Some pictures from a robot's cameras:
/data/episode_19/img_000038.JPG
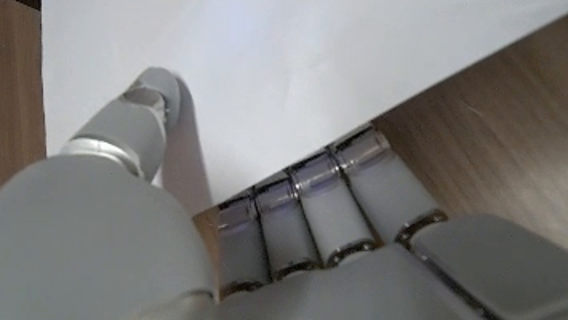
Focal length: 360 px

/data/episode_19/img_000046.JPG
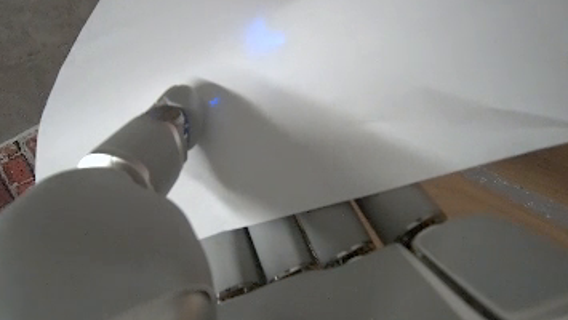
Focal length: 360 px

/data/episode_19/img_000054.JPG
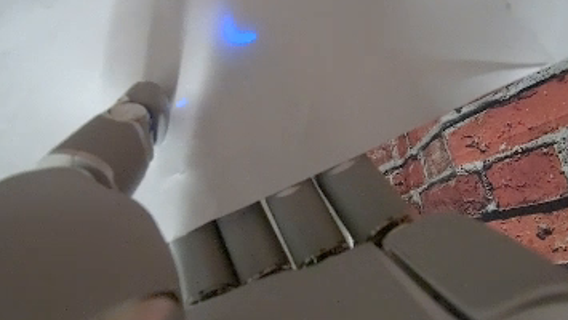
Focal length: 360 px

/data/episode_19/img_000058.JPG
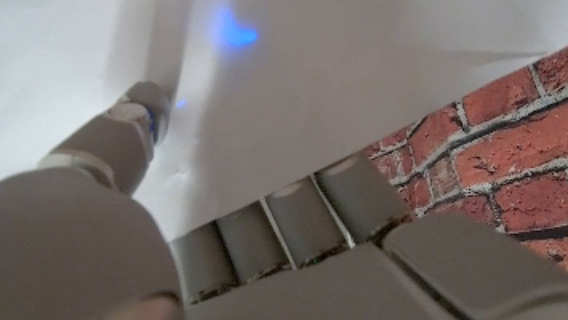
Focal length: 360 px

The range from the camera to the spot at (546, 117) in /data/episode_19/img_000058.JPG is 46.6 cm.
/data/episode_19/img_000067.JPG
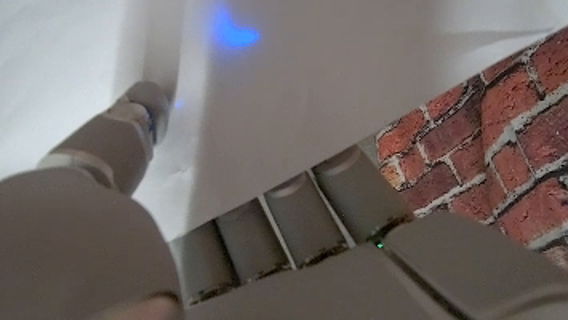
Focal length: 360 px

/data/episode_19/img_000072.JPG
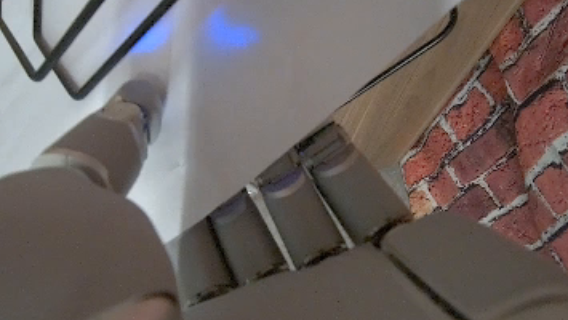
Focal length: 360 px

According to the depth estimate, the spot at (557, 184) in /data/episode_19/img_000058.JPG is 46.0 cm from the camera.
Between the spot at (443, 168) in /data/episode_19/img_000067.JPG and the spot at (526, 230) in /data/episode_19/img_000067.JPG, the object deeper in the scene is the spot at (443, 168) in /data/episode_19/img_000067.JPG.
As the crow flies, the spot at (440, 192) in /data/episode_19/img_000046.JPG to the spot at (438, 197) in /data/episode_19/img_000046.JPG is 0.8 cm.
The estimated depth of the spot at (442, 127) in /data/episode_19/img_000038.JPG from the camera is 16.7 cm.
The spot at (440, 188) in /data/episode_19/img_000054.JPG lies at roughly 62.6 cm from the camera.
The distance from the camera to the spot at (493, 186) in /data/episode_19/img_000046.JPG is 39.8 cm.
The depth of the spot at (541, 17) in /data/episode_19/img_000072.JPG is 52.5 cm.
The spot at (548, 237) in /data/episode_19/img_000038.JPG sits 14.1 cm from the camera.
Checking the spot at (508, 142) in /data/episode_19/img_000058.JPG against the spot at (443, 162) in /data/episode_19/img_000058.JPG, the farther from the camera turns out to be the spot at (443, 162) in /data/episode_19/img_000058.JPG.
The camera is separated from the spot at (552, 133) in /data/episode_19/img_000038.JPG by 14.6 cm.
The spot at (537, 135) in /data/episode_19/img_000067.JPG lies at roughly 50.8 cm from the camera.
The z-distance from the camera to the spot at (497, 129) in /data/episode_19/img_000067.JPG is 57.4 cm.
